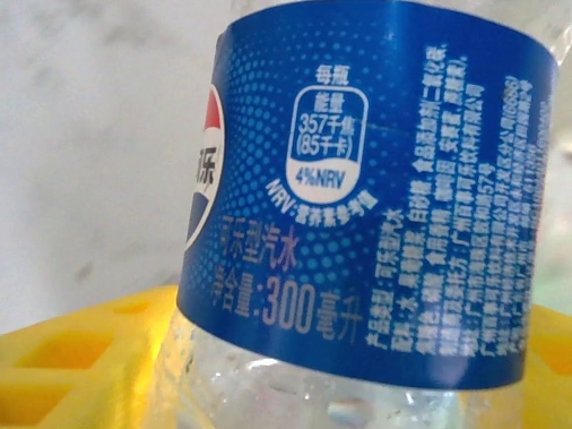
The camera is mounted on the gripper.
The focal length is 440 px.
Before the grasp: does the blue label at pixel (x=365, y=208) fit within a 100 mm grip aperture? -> Yes
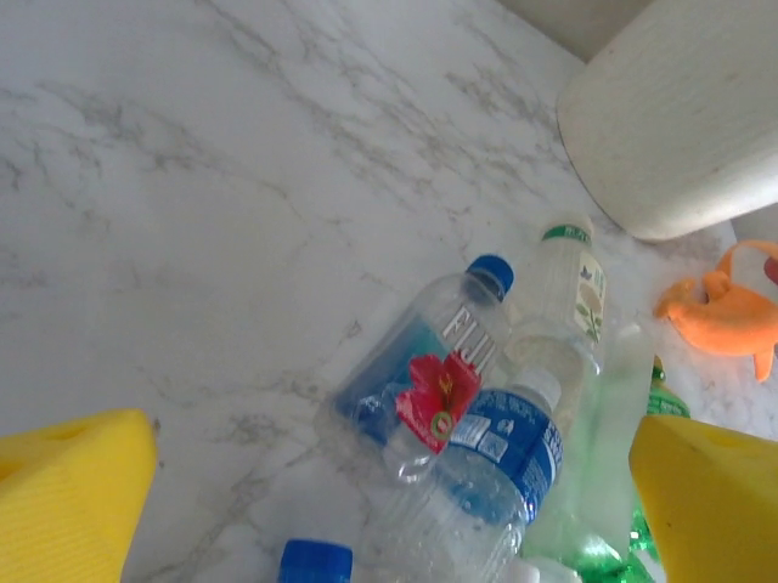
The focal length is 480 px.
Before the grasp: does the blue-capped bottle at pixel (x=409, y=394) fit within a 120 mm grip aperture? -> Yes
